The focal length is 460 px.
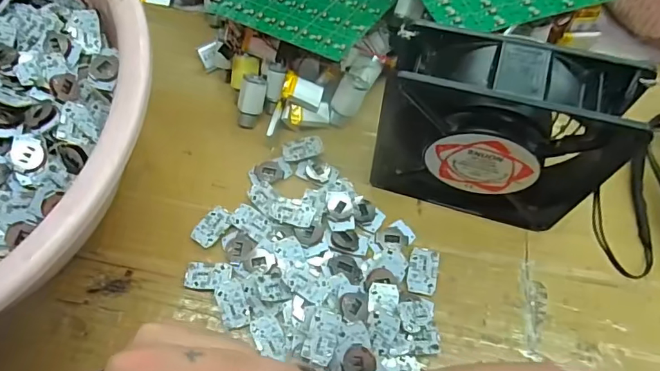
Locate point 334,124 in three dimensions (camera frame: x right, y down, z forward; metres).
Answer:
(0.002, -0.046, 0.354)

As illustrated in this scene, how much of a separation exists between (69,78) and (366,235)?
0.21 meters

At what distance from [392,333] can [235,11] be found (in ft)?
0.78

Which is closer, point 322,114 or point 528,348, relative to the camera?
point 528,348

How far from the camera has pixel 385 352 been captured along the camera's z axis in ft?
0.87

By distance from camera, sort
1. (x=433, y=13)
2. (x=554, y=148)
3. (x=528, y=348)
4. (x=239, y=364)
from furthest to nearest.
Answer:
(x=433, y=13) > (x=528, y=348) > (x=554, y=148) > (x=239, y=364)

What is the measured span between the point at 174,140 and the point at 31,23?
0.399 ft

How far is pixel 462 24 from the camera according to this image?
315 millimetres

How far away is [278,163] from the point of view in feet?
1.10

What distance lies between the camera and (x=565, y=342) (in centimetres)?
28.8

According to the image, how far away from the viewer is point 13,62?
0.28 metres

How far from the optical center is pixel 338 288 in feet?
0.93

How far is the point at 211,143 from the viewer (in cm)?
35.2

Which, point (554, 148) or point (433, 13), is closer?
point (554, 148)

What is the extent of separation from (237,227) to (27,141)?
0.444 ft

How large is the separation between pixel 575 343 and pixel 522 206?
0.09 meters

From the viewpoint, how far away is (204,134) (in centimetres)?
35.6

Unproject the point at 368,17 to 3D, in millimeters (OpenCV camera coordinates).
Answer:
(26, -117, 330)

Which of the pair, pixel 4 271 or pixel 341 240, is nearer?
pixel 4 271

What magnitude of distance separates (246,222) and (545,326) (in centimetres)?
19.8

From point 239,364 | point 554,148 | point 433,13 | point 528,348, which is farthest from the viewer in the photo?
point 433,13

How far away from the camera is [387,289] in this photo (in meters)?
0.28

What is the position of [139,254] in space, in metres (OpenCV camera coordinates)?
(-0.130, 0.048, 0.305)
